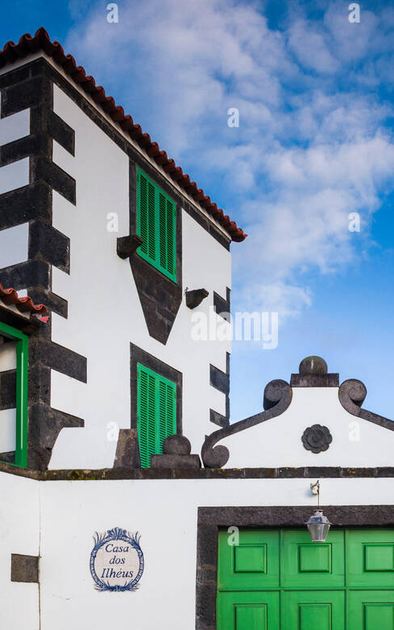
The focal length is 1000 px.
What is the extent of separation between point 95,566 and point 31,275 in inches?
115

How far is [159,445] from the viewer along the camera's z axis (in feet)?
38.5

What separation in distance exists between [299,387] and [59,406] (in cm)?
239

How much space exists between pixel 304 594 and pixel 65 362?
10.8ft

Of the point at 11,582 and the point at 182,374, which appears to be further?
the point at 182,374

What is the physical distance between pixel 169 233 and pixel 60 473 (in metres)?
4.07

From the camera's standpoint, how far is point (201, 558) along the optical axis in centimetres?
911

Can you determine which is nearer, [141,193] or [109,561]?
[109,561]

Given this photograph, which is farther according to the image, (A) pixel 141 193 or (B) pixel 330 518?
(A) pixel 141 193

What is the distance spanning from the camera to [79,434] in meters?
9.77

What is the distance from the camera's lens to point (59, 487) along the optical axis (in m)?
9.49

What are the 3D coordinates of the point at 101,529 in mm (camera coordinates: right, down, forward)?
(-891, 2007, 9294)

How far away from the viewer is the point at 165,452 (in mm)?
9510

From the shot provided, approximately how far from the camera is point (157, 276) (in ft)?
39.6

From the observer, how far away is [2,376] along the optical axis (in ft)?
31.8

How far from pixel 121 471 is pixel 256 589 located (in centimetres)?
168

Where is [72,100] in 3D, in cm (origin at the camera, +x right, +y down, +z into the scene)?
(-132, -229, 1085)

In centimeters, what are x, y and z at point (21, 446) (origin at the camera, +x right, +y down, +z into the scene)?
(-165, 124, 939)

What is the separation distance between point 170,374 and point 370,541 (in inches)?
151

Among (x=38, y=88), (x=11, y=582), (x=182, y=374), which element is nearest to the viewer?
(x=11, y=582)

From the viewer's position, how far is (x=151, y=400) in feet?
38.1

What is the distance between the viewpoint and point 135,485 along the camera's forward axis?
369 inches

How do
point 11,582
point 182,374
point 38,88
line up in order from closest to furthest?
point 11,582 < point 38,88 < point 182,374
